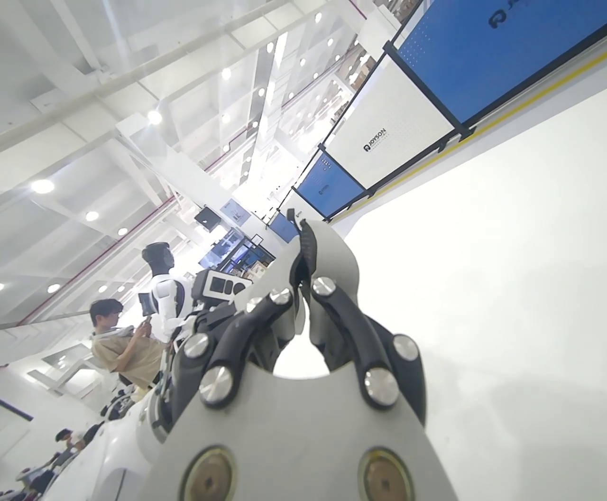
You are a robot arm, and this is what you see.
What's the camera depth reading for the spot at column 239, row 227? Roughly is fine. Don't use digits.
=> Five hundred sixty-eight centimetres
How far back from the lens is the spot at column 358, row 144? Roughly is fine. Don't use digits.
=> Two hundred seventy-eight centimetres
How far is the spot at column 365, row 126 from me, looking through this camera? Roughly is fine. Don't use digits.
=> Two hundred fifty-four centimetres
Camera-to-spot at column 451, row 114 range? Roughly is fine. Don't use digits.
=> Two hundred one centimetres
